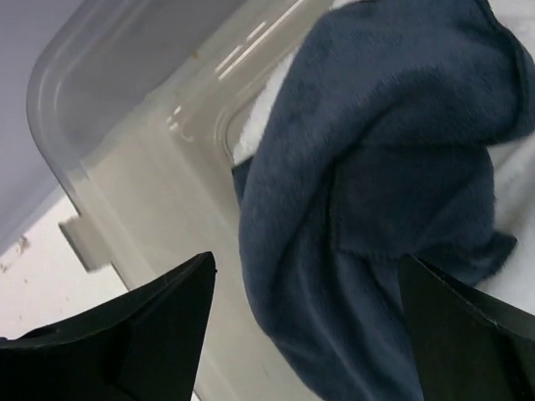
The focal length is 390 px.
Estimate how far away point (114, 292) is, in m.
0.34
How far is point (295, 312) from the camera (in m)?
0.24
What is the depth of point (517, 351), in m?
0.07
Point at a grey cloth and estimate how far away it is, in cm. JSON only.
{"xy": [370, 171], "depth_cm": 20.0}
